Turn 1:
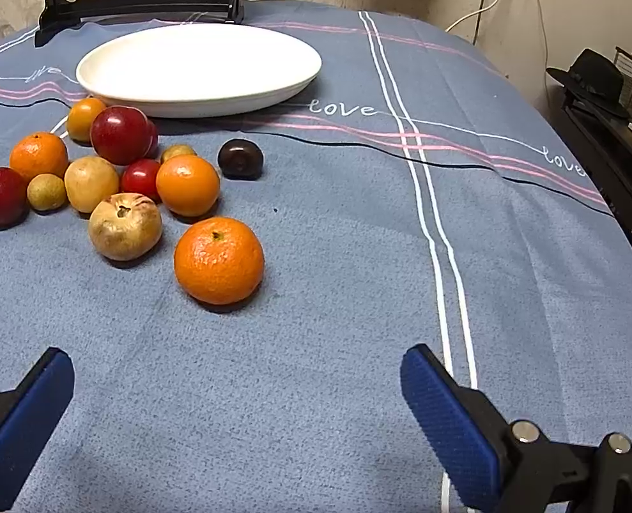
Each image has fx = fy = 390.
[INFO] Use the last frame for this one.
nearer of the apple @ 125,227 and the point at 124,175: apple @ 125,227
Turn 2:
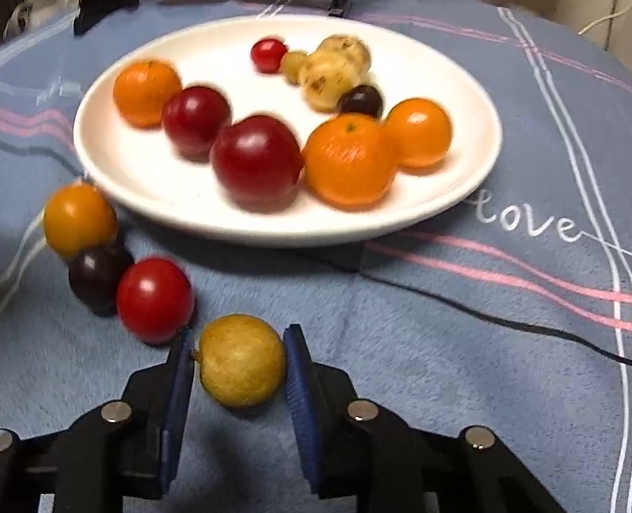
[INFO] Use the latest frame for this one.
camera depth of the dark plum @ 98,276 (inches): 5
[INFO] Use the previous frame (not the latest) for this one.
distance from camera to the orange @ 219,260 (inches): 7
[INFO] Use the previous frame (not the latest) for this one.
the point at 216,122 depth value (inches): 12
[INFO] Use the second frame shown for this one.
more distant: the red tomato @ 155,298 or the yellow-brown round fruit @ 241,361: red tomato
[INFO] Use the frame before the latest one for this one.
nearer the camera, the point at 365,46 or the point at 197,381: point at 197,381
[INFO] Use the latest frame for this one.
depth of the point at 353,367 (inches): 6
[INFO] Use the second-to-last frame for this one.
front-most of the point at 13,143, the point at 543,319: point at 543,319
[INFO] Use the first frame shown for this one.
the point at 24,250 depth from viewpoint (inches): 7
